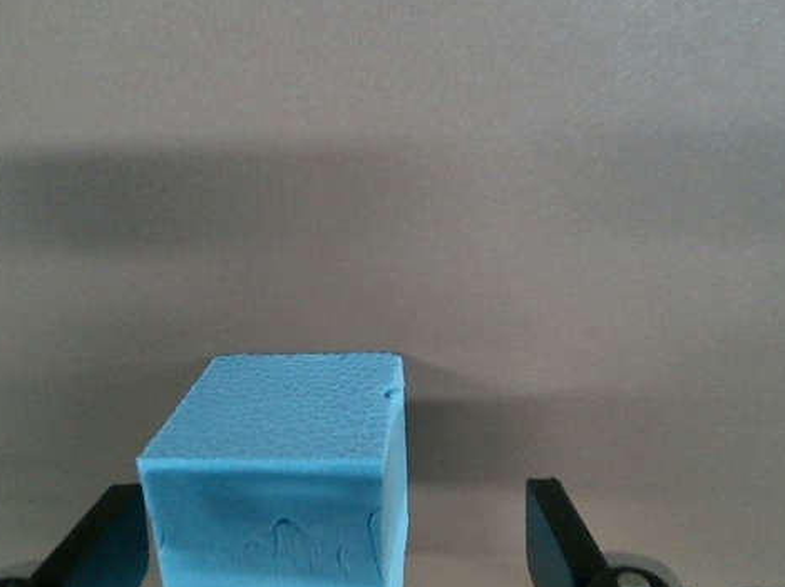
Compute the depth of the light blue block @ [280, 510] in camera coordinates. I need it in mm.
about 130 millimeters
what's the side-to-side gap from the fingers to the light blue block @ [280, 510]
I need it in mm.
10 millimeters left
